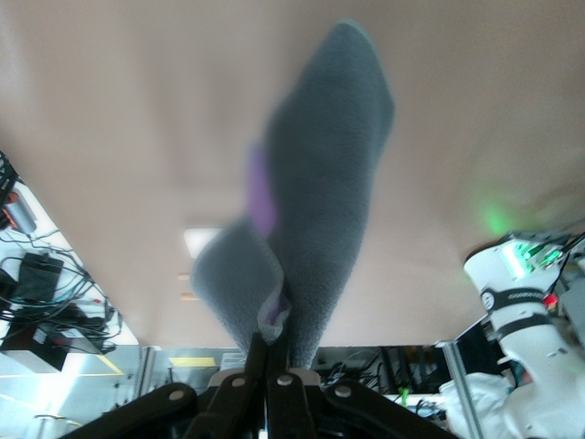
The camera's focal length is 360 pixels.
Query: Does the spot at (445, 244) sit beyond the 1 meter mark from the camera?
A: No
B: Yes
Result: A
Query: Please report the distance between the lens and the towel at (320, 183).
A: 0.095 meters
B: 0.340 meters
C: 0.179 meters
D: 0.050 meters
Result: C
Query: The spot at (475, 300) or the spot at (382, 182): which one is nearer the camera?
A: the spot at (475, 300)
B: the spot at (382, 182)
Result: B
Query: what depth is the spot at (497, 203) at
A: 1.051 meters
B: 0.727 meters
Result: B
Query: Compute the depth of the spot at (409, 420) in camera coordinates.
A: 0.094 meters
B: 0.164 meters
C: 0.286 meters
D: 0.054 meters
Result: A
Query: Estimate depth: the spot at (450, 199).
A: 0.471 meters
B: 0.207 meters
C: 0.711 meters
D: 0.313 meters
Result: C
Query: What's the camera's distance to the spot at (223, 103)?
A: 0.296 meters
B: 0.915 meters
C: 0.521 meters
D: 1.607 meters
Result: C
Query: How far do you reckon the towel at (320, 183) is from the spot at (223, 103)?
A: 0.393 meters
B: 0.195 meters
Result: A
